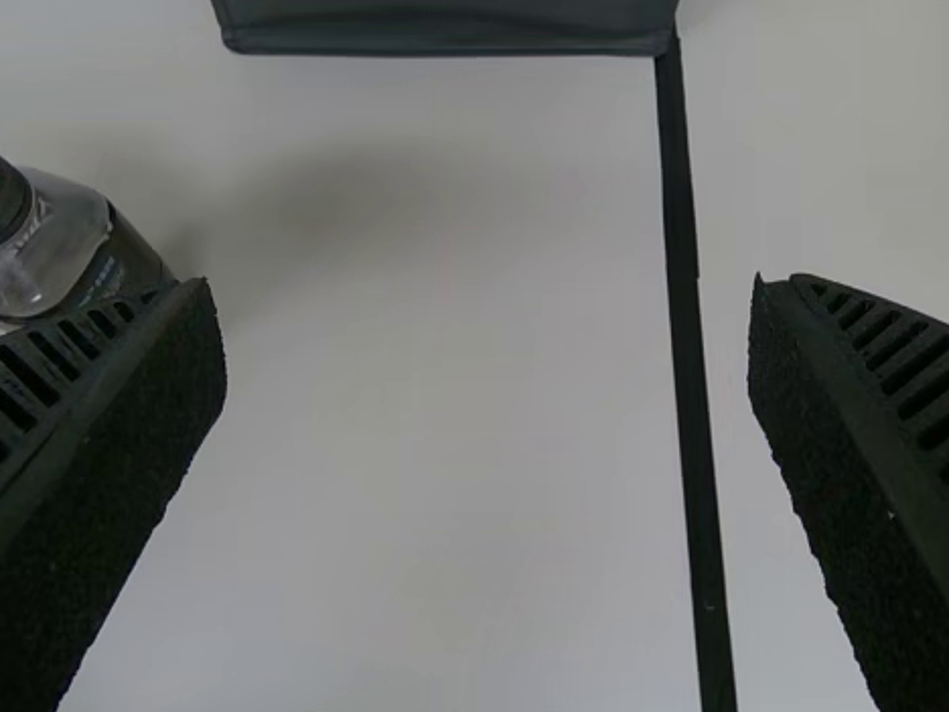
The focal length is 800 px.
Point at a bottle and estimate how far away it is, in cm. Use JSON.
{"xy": [29, 244], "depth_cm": 31.2}
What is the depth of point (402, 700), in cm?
37.2
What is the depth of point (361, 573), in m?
0.40
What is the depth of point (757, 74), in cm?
53.7
